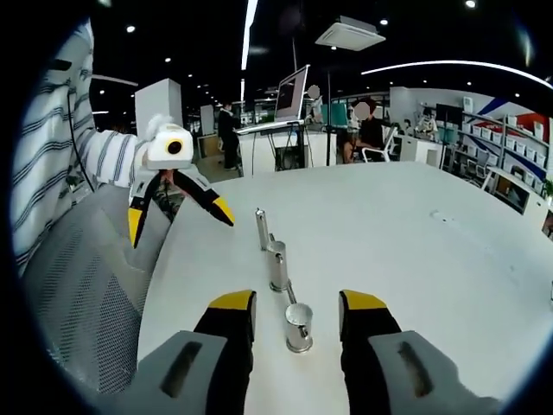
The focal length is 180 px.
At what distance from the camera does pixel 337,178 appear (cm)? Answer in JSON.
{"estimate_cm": 56.4}
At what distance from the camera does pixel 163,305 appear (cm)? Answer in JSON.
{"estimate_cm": 17.5}
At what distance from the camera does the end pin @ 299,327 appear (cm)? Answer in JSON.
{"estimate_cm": 11.9}
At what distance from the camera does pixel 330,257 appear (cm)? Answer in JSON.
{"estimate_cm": 25.6}
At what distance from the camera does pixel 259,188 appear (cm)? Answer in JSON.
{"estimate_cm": 50.9}
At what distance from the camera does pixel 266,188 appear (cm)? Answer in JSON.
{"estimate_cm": 50.7}
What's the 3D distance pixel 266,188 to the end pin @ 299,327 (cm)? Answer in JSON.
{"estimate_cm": 42.1}
